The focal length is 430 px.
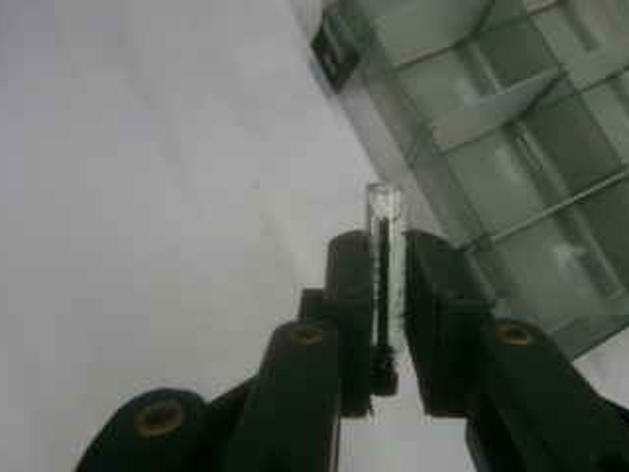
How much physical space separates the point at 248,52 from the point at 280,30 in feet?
0.064

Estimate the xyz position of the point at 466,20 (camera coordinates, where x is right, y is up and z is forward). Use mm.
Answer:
(71, 100, 192)

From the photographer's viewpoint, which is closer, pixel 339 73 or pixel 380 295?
pixel 380 295

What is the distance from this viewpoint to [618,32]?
209 mm

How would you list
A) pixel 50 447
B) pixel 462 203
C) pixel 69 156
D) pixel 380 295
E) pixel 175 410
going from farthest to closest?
pixel 69 156, pixel 50 447, pixel 462 203, pixel 380 295, pixel 175 410

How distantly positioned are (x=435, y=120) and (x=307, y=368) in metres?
0.124

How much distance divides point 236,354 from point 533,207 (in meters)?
0.150

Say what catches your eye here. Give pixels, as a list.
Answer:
- small clear tube (384, 258)

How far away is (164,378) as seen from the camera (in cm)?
18.1

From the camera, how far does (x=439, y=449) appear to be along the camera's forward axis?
174 mm

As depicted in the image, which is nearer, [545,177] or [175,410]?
[175,410]

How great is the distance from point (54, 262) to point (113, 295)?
1.18 inches

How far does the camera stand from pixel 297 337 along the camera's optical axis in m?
0.070

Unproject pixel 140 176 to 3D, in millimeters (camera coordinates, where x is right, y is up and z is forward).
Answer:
(-78, 27, 199)

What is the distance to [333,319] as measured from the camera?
74 mm

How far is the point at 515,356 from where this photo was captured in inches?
2.42

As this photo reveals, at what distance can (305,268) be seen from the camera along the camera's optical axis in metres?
0.190

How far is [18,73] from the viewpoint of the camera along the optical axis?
0.210 m
